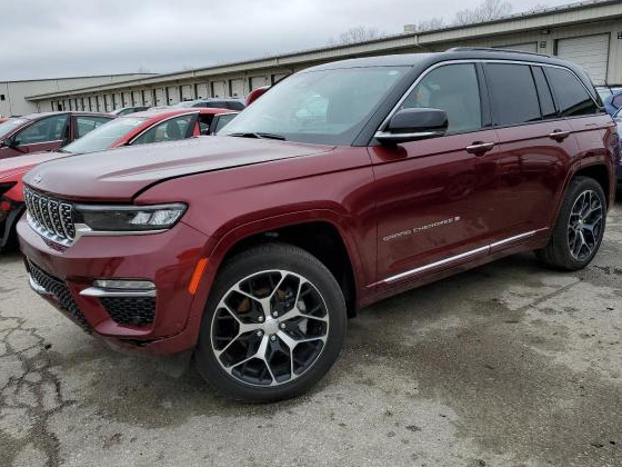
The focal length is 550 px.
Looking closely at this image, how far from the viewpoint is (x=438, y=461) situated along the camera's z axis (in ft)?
7.86

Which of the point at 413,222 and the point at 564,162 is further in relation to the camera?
the point at 564,162

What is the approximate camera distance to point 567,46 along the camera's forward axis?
1910 cm

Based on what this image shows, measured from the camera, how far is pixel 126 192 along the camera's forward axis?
8.08 ft

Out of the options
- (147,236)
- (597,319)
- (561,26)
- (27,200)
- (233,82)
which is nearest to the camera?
(147,236)

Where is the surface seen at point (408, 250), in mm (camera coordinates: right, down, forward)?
(591, 105, 3354)

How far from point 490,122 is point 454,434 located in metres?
2.23

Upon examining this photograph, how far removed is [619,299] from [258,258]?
3038mm

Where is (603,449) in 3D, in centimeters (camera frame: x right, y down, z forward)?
(130, 96, 244)

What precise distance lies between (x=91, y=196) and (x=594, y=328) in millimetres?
3231

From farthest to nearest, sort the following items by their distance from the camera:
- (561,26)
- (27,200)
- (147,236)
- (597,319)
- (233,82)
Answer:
(233,82) → (561,26) → (597,319) → (27,200) → (147,236)

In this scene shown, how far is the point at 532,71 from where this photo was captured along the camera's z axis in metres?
4.36

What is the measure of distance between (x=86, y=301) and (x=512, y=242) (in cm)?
302

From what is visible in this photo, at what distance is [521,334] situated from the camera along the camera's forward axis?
11.9 ft

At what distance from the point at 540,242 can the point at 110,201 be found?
133 inches

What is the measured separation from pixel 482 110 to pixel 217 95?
35513mm

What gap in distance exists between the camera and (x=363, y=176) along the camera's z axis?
3.05 m

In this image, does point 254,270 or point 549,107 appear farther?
point 549,107

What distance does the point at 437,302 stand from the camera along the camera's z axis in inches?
166

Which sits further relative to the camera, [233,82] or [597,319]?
[233,82]

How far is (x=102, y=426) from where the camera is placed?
2.75m

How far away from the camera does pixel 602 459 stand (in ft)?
7.80

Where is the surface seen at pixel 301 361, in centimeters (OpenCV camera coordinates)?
(-5, 68, 293)
